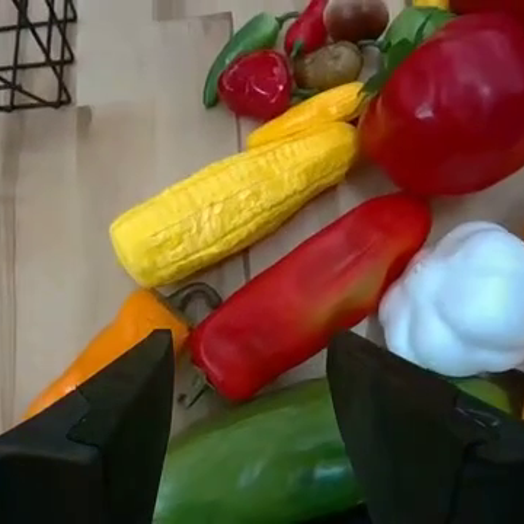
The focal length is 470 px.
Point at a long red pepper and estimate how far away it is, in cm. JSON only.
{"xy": [309, 293], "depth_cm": 18.6}
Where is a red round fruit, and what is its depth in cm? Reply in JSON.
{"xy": [456, 101], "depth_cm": 16.0}
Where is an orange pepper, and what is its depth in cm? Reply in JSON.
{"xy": [108, 345], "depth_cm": 19.9}
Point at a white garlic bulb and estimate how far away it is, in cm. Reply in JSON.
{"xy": [466, 296], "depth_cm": 15.6}
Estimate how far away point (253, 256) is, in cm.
22.3
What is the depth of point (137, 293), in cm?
20.4
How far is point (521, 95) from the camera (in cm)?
15.8
